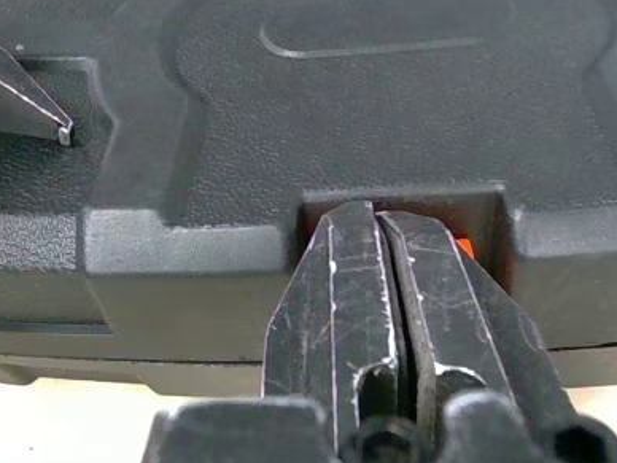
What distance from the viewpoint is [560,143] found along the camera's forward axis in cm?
11.2

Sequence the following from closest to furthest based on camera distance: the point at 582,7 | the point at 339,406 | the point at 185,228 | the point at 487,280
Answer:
1. the point at 339,406
2. the point at 487,280
3. the point at 185,228
4. the point at 582,7

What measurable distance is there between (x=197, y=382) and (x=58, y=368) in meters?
0.03

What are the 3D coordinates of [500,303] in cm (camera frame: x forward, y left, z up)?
(7.3, -2.2, -0.8)

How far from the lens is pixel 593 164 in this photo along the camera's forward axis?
10.7 centimetres

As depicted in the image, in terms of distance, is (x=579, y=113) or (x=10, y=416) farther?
(x=10, y=416)

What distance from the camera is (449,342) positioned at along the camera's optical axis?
6.3 centimetres

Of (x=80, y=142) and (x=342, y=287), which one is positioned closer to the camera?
(x=342, y=287)

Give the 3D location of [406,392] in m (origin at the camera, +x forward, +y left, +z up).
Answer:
(0.065, -0.010, -0.017)

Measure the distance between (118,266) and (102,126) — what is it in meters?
0.04

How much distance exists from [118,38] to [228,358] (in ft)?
0.26

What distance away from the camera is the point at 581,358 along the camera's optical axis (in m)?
0.12

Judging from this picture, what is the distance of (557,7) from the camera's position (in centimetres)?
14.0

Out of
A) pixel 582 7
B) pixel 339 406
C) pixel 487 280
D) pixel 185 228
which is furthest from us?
pixel 582 7

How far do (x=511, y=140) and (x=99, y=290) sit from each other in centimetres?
8.0

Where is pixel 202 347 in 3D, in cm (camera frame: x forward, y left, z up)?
(12.7, 2.1, -2.3)

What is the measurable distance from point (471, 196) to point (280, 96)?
0.151 feet

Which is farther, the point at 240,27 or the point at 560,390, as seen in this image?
the point at 240,27

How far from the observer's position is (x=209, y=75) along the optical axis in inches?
5.44

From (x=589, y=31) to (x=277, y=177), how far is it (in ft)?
0.25

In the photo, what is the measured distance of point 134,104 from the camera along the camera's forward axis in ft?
0.43

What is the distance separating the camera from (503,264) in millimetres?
109

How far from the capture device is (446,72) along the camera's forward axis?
0.423ft
